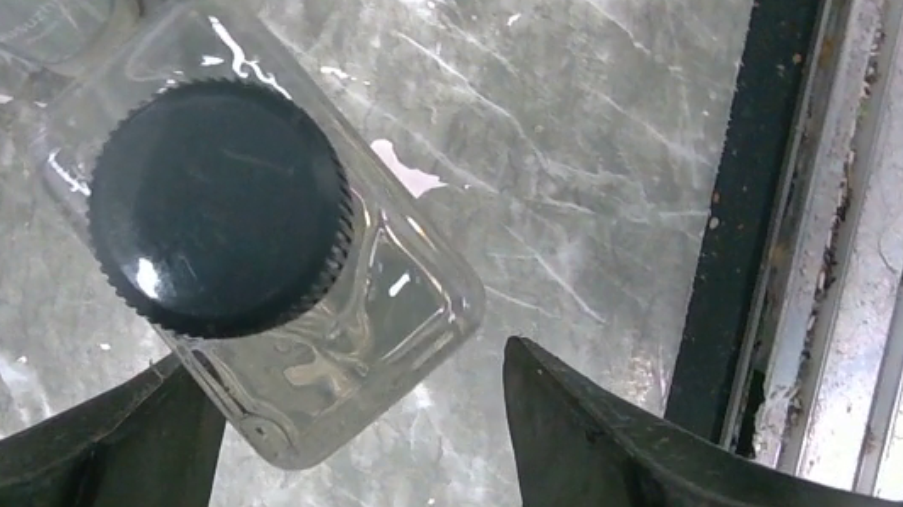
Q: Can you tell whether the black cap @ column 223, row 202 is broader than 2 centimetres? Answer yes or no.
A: Yes
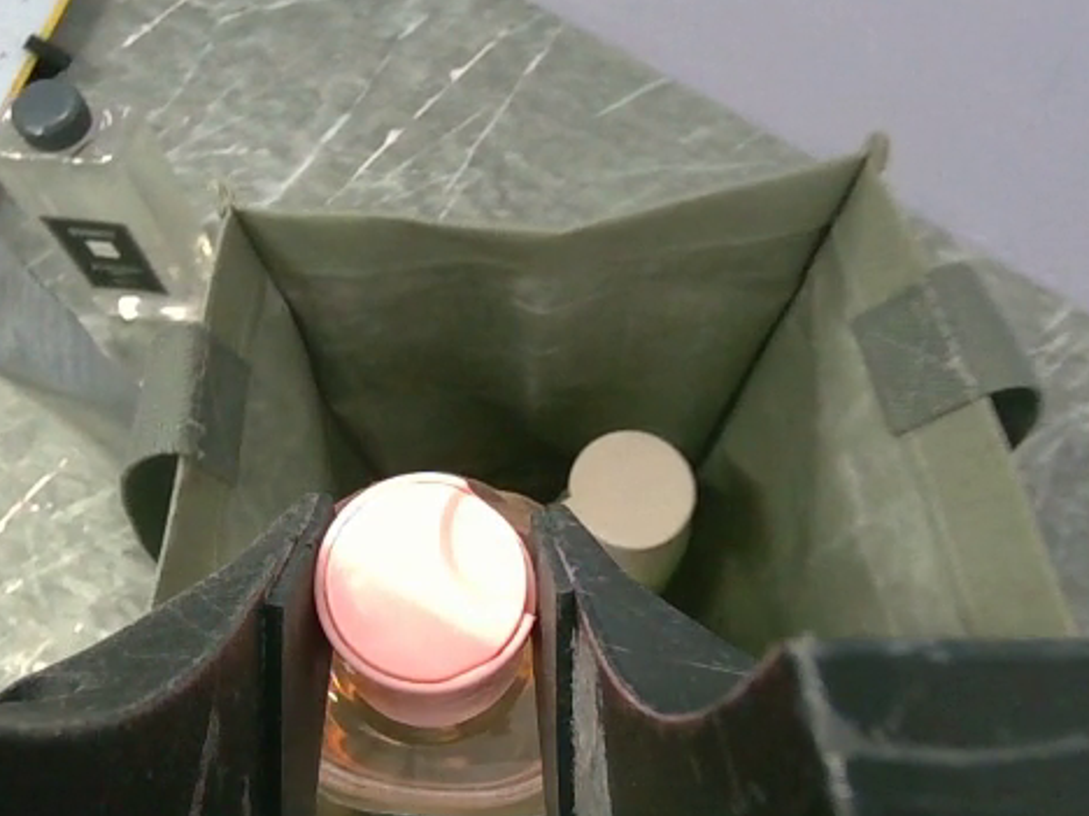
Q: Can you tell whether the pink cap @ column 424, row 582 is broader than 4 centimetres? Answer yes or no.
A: No
